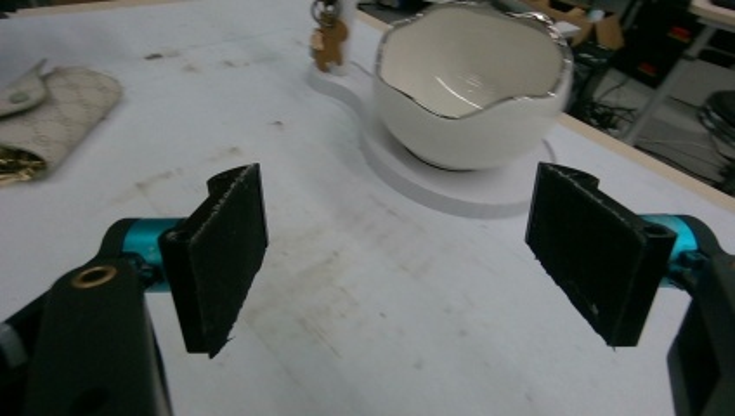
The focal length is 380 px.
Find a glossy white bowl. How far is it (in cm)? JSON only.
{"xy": [474, 65], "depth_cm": 30.9}
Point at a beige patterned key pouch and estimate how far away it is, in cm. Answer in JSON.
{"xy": [58, 103], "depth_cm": 25.8}
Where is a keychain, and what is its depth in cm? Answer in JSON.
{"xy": [330, 33], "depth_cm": 34.2}
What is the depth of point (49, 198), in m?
0.230
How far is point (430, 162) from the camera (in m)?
0.272
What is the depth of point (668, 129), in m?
1.941
